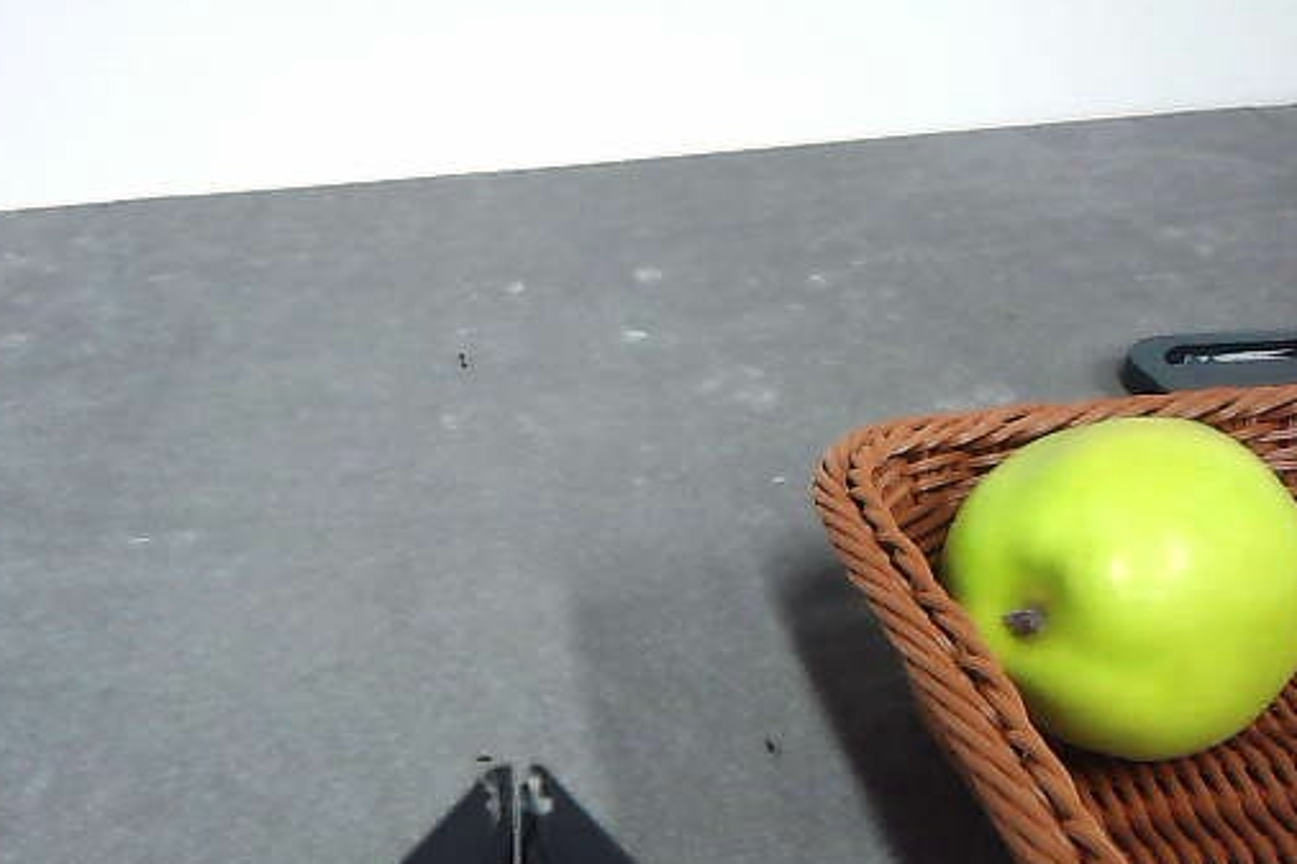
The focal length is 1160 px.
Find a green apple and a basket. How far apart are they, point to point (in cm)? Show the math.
Green apple: pixel (1136, 583), depth ≈ 22.7 cm
Basket: pixel (959, 698), depth ≈ 21.3 cm
Offset across the image ≈ 4.5 cm
Depth offset = 22.7 − 21.3 = 1.4 cm
Total distance = √(offset across the image² + depth offset²) = √(4.5² + 1.4²) = 4.7 cm
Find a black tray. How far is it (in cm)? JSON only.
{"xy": [1221, 362], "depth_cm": 44.7}
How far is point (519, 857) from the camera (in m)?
0.113
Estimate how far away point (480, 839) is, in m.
0.110
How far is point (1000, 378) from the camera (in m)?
0.458
